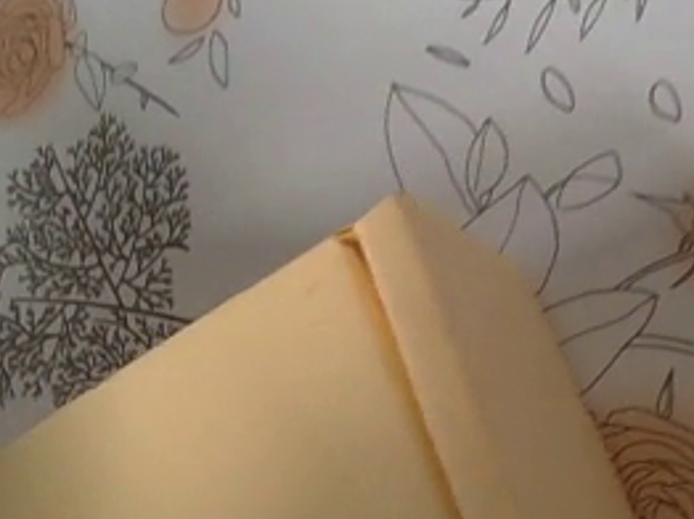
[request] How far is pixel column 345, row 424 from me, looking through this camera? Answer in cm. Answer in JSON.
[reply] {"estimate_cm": 9.9}
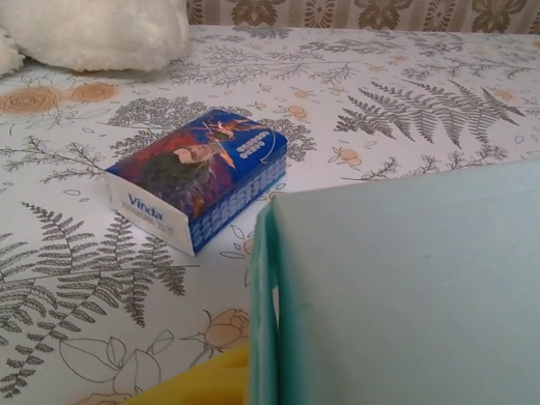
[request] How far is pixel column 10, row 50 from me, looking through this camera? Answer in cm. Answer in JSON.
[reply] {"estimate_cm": 28.0}
